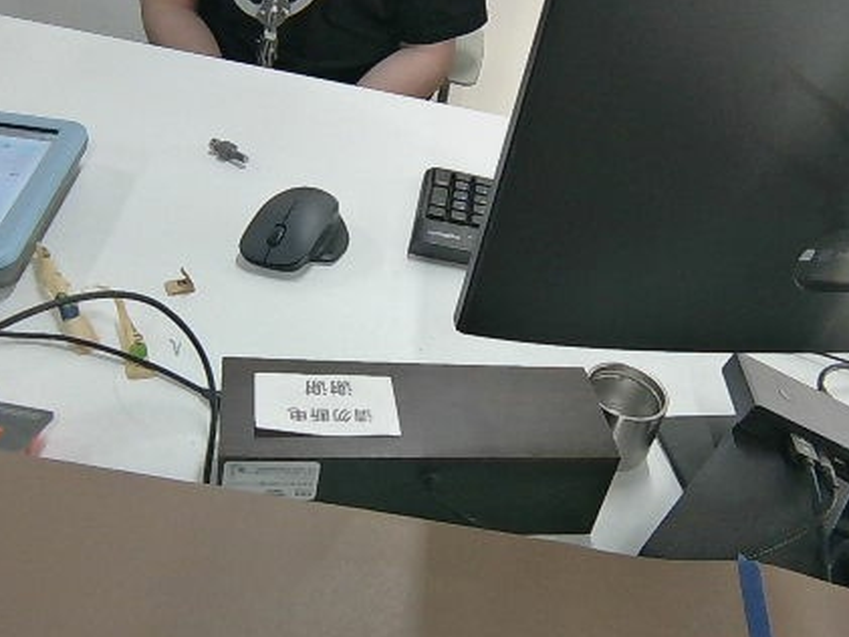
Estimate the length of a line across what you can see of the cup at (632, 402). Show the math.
True size ≈ 6.4 cm
Edges: (620, 362), (648, 451)
Apparent size = √((648 − 620)² + (451 − 362)²) = 93 px
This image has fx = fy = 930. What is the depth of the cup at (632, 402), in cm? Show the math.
Depth = focal length × true size ÷ apparent size = 930 × 6.4 ÷ 93 = 64.0 cm
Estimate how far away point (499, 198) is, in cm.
43.7
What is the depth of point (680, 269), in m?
0.48
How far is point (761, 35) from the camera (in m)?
0.40
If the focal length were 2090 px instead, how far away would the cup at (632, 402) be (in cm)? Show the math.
Depth = focal length × true size ÷ apparent size = 2090 × 6.4 ÷ 93 = 143.8 cm
